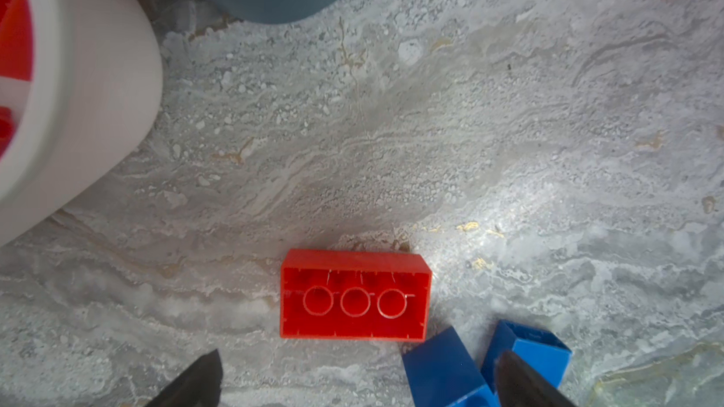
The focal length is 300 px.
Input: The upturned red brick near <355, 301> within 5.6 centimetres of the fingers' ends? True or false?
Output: True
